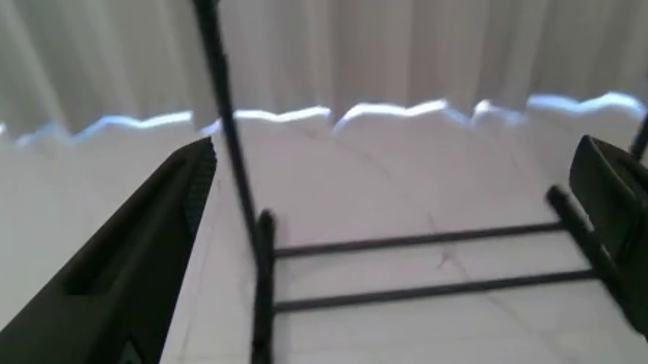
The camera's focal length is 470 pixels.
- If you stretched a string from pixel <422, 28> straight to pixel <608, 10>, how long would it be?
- Close to 55 centimetres.
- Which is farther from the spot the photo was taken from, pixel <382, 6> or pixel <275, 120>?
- pixel <275, 120>
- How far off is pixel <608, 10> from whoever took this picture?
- It's about 128 centimetres away.
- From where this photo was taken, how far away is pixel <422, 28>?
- I'd say 133 centimetres.
